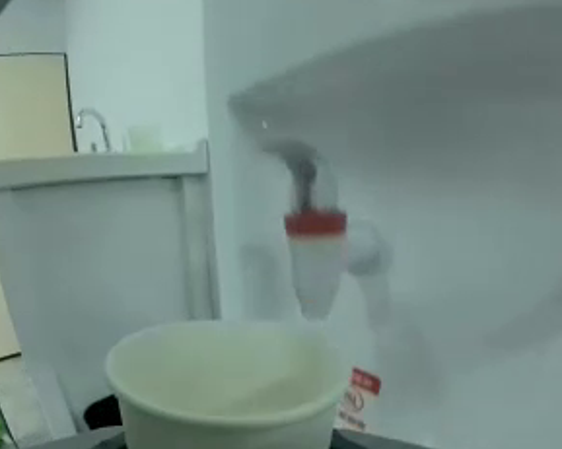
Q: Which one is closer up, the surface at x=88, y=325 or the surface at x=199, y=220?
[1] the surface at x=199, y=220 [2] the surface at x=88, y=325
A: 2
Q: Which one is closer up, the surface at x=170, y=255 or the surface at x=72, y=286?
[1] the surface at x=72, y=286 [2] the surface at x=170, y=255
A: 1
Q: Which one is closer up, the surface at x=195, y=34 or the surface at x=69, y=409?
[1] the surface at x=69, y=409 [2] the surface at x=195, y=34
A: 1
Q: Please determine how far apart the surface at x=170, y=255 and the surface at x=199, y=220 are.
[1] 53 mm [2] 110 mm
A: 2
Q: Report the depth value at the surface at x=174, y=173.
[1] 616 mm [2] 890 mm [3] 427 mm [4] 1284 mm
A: 1
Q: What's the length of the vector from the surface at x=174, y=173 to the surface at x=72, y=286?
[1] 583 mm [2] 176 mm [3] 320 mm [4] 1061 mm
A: 3
